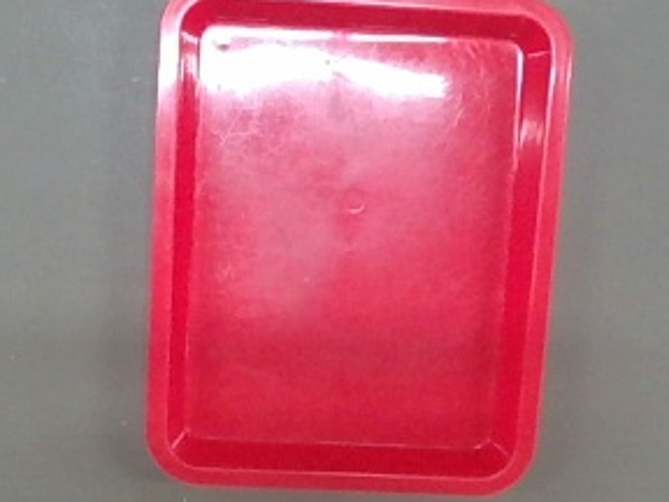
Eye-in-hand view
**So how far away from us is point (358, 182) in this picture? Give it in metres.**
Approx. 0.614 metres.

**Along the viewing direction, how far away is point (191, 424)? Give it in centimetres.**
Approx. 62.1 centimetres.

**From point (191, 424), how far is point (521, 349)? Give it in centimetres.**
Approx. 23.2 centimetres.

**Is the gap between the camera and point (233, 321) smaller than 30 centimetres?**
No.

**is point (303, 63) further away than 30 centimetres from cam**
Yes.

